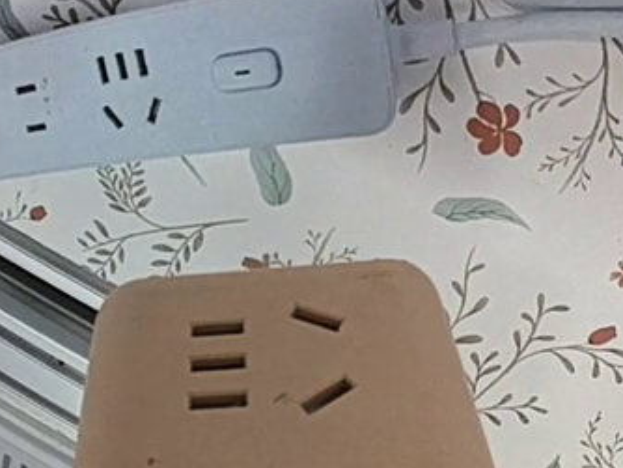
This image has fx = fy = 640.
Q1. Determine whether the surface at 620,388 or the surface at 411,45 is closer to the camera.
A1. the surface at 411,45

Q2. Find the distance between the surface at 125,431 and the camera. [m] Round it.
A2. around 0.08 m

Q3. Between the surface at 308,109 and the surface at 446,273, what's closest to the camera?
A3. the surface at 308,109

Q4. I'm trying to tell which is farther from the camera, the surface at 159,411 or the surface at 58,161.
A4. the surface at 58,161

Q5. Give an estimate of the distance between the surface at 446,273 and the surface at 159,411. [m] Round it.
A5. around 0.15 m

